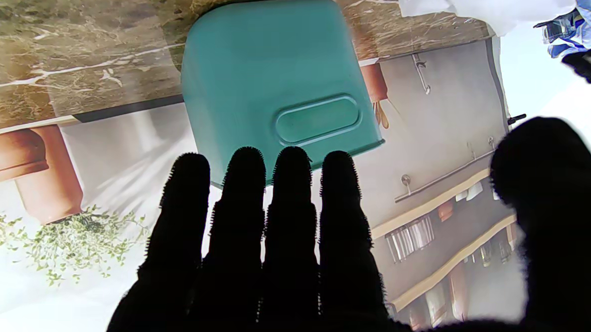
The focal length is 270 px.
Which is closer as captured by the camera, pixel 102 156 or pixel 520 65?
pixel 102 156

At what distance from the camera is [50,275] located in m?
0.44

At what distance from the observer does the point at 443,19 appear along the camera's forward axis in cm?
46.0

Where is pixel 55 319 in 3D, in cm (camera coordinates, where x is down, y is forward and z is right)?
(26.1, 44.7, -40.6)

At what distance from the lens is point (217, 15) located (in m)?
0.21

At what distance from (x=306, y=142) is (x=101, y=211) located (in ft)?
1.46

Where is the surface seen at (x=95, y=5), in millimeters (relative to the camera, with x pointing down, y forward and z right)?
(-103, 169, -128)

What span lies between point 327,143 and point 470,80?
94.6cm

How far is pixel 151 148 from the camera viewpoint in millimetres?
512

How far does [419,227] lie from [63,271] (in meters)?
0.83

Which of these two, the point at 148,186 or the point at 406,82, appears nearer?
the point at 148,186

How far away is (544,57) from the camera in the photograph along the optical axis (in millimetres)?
1151

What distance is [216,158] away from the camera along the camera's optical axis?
24.7 cm

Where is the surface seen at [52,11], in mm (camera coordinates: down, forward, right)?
(-96, 162, -151)

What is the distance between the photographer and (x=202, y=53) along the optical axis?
0.22 metres

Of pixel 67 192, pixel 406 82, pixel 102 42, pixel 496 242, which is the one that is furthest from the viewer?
pixel 496 242

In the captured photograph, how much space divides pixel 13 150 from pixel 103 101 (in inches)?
7.24

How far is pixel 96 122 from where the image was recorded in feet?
1.54

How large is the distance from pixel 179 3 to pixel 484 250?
112.1cm

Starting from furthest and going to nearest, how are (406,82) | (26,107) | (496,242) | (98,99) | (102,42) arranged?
(496,242) → (406,82) → (98,99) → (26,107) → (102,42)

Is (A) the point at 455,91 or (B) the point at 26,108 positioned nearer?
(B) the point at 26,108

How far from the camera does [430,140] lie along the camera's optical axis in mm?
837

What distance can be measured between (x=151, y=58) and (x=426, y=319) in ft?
3.05
